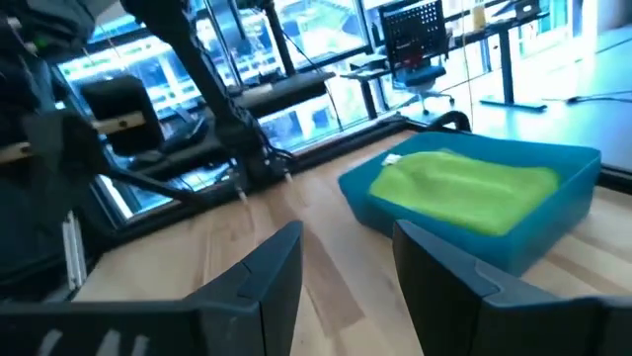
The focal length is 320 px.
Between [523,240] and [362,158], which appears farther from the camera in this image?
[362,158]

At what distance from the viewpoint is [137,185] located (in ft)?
2.082

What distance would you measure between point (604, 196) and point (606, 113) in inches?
105.55

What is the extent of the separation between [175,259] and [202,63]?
0.340 meters

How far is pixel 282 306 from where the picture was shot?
0.241ft

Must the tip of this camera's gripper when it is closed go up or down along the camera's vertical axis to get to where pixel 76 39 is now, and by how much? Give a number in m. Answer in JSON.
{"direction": "up", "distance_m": 0.122}

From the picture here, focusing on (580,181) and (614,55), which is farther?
(614,55)

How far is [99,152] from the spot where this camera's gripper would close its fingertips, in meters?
0.222

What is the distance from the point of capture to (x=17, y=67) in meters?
0.211

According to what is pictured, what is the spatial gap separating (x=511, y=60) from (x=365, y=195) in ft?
10.706

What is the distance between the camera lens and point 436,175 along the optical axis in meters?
0.395

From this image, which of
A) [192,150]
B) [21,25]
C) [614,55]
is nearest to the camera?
[21,25]

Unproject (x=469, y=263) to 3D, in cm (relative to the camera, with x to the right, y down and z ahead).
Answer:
(3.4, 1.9, 7.3)

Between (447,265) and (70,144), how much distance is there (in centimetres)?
25.2

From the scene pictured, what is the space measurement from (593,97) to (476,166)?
10.159ft

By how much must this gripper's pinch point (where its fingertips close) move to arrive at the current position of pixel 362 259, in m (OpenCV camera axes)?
(0.039, 0.080, 0.280)

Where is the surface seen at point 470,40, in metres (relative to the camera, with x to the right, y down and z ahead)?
(1.147, -1.069, 2.453)

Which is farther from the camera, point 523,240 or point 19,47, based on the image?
point 523,240

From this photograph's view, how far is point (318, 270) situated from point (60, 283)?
1.751ft

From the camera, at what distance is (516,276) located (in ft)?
0.947

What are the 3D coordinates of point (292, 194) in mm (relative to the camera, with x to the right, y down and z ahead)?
(-58, 31, 633)

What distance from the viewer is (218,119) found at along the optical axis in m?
0.621

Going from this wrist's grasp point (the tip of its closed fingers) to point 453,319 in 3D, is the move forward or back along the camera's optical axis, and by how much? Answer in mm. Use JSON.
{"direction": "back", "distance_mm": 41}

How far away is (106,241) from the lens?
2.139ft

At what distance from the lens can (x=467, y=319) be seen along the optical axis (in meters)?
0.063

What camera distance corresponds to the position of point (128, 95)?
9.00 inches

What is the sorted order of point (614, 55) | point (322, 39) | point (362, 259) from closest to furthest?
1. point (362, 259)
2. point (322, 39)
3. point (614, 55)
